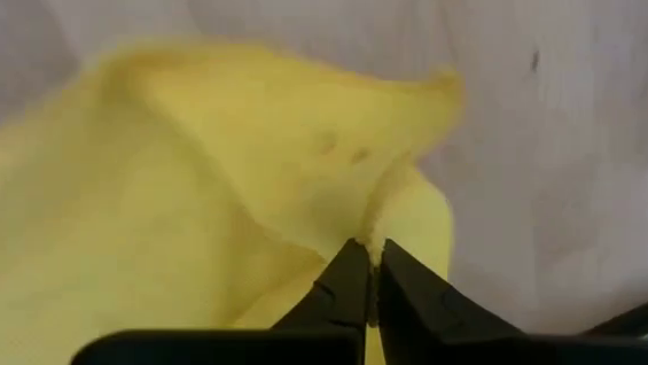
further back: the spot at (637, 286) or the spot at (153, 153) ... The spot at (637, 286)
nearer of the spot at (592, 99) and the spot at (311, 316) ... The spot at (311, 316)
3D dist the spot at (16, 254) to the spot at (311, 316) ... 14.4cm
spatial distance the spot at (28, 23) to the spot at (637, 286) ... 35.1cm
the spot at (139, 286) camera distance ... 16.1cm
camera-to-spot at (28, 23) distance ... 13.5cm
line length the spot at (153, 153) to the spot at (139, 286) ... 5.8cm
